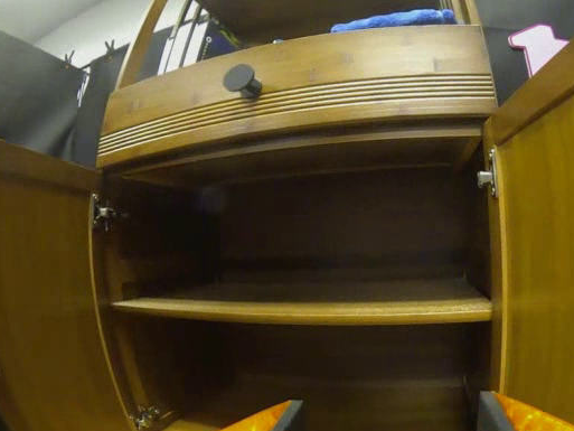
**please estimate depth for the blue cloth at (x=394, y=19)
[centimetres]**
approx. 44.4 cm

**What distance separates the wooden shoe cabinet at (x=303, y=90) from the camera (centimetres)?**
approx. 43.2 cm

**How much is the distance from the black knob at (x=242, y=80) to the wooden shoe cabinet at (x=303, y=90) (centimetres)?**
approx. 7.9 cm

